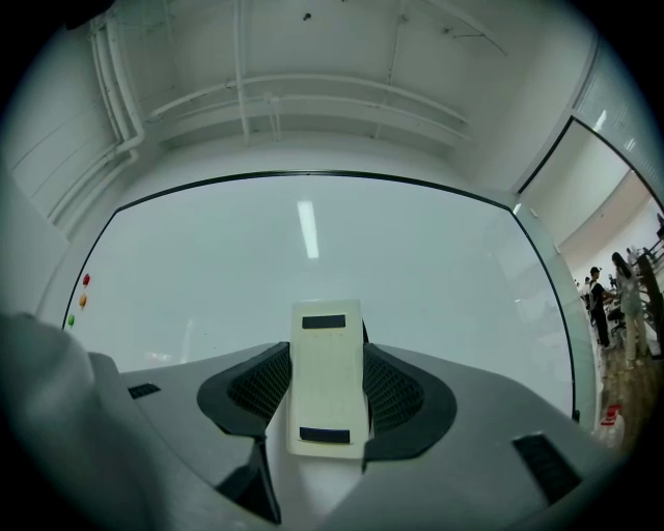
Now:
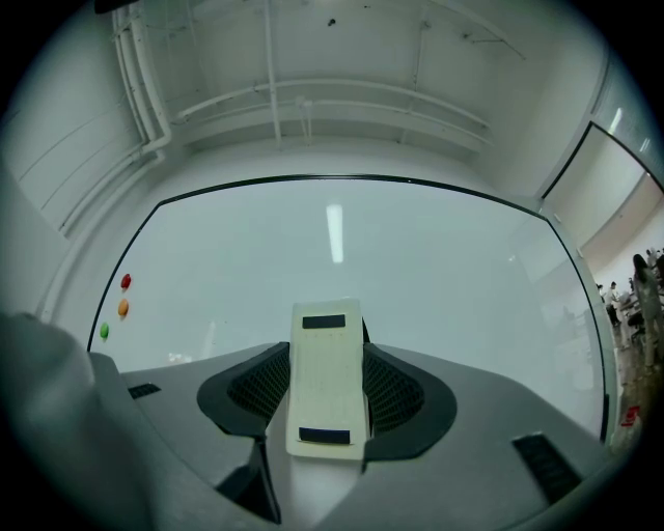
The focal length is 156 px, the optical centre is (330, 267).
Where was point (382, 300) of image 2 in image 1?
[211, 296]
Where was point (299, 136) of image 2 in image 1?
[270, 132]
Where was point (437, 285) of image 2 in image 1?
[270, 284]
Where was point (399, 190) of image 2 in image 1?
[291, 183]
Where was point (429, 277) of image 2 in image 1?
[265, 275]
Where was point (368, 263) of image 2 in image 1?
[214, 262]
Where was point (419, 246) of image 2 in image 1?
[272, 242]
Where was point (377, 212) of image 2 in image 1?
[250, 210]
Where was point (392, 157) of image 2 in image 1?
[361, 151]
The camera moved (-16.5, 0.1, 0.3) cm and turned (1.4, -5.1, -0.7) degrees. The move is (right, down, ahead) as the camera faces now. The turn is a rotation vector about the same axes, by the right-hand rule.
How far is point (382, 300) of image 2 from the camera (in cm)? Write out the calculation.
Same point in image 1: (211, 296)
Lens distortion: too large to triangulate
Estimated depth ≈ 14.8 cm
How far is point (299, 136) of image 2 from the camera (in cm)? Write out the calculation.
Same point in image 1: (270, 132)
Lens distortion: too large to triangulate
Estimated depth ≈ 142.9 cm
